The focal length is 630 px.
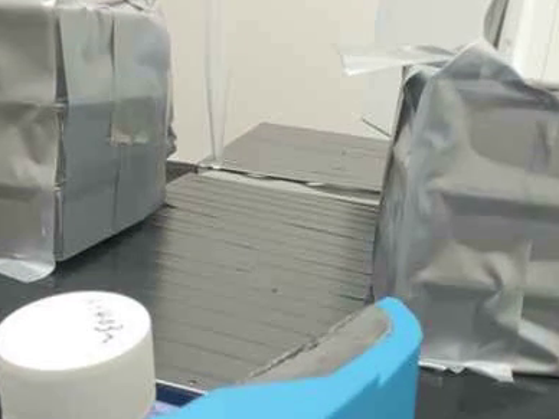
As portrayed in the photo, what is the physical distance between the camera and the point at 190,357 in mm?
237

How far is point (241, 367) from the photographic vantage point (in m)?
0.233

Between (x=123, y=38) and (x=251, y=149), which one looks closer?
(x=123, y=38)

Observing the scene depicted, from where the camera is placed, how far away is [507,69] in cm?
21.0

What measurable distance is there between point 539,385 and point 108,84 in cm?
23.3

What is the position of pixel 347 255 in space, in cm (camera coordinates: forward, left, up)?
(35.5, -3.9, -2.6)

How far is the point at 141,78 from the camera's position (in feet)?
1.105

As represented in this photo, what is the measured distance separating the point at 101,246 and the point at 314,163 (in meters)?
0.295

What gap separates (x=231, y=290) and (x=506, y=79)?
156 mm

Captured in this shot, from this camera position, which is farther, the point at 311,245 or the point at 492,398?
the point at 311,245

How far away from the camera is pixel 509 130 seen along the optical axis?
217 millimetres

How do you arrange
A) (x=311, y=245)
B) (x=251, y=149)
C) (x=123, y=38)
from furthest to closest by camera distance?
(x=251, y=149)
(x=311, y=245)
(x=123, y=38)

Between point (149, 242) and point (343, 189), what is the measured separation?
20.6cm

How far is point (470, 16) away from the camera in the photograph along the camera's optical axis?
347 millimetres

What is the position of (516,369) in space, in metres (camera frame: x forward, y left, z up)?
(0.242, -0.094, -0.064)

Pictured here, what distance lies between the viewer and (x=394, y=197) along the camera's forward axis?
0.258m

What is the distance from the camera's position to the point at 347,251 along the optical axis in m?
0.362
